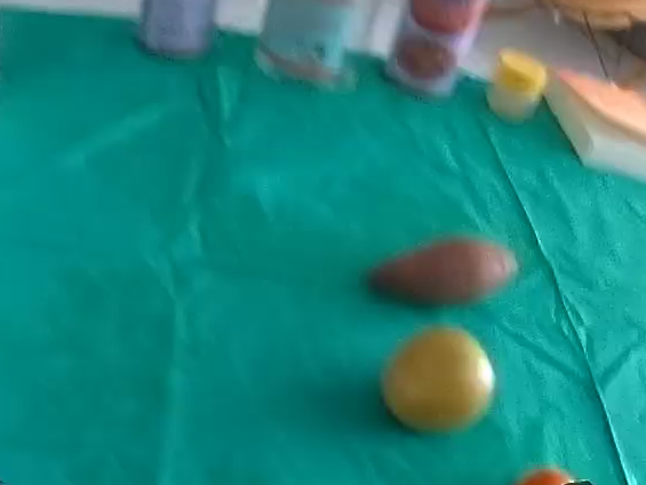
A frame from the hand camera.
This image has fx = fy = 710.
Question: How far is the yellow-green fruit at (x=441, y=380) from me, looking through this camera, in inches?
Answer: 12.0

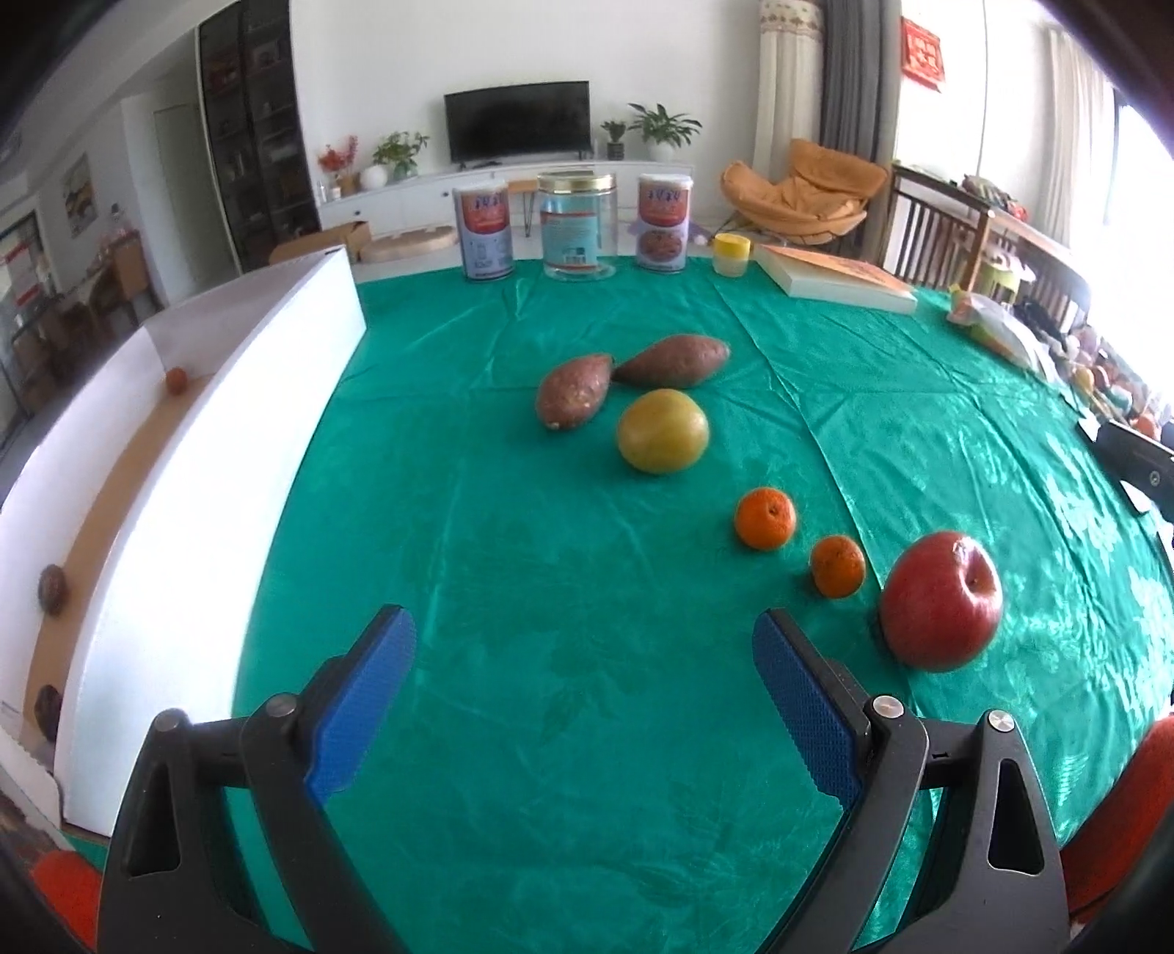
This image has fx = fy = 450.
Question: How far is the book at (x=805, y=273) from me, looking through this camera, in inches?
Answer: 18.2

